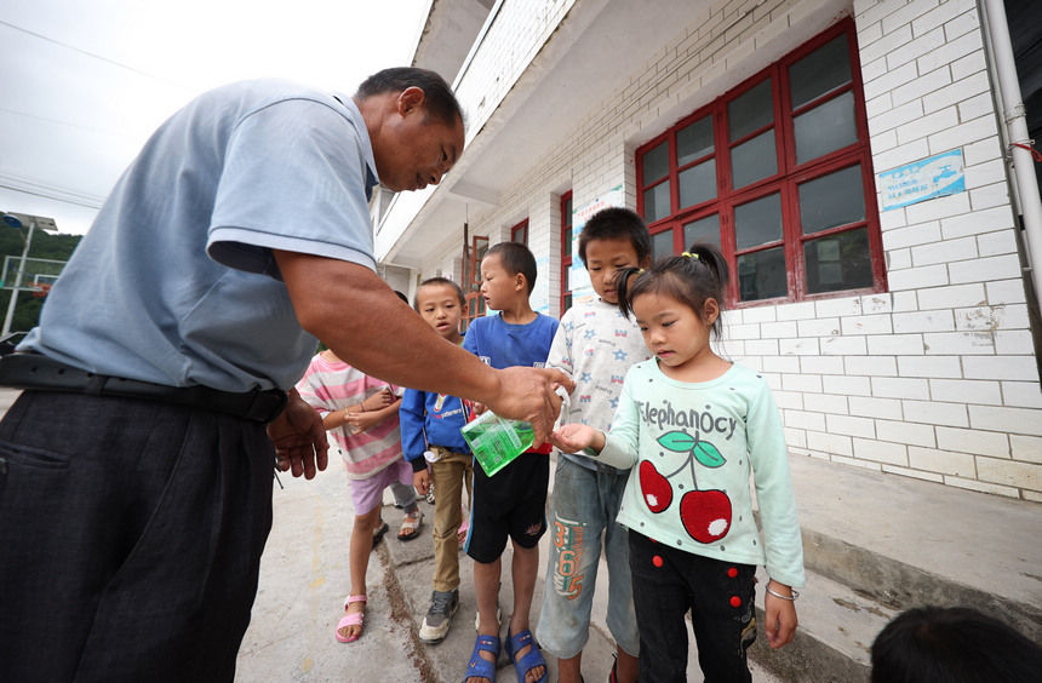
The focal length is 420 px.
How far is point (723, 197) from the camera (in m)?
2.14
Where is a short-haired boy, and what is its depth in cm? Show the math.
Pixel: (442, 455)
Edges: (435, 277), (442, 637)
Apparent span = √((442 - 435)² + (637 - 277)²) = 360 px
True span ≈ 111.9 cm
Depth = focal length · true span / apparent span = 420 · 111.9 / 360 = 130.6 cm
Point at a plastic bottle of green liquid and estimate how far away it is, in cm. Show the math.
Pixel: (497, 440)
Edges: (464, 438), (534, 440)
Apparent span = √((534 - 464)² + (440 - 438)²) = 70 px
True span ≈ 14.4 cm
Depth = focal length · true span / apparent span = 420 · 14.4 / 70 = 86.4 cm
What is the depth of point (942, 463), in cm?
141.3
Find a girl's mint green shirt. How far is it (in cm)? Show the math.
Pixel: (708, 468)
Edges: (630, 368), (802, 584)
Apparent span = √((802 - 630)² + (584 - 368)²) = 276 px
True span ≈ 53.8 cm
Depth = focal length · true span / apparent span = 420 · 53.8 / 276 = 81.9 cm
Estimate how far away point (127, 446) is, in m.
0.61
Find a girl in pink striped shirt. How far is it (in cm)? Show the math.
Pixel: (362, 461)
Edges: (348, 365), (358, 638)
Apparent span = √((358 - 348)² + (638 - 365)²) = 273 px
True span ≈ 96.3 cm
Depth = focal length · true span / apparent span = 420 · 96.3 / 273 = 148.2 cm
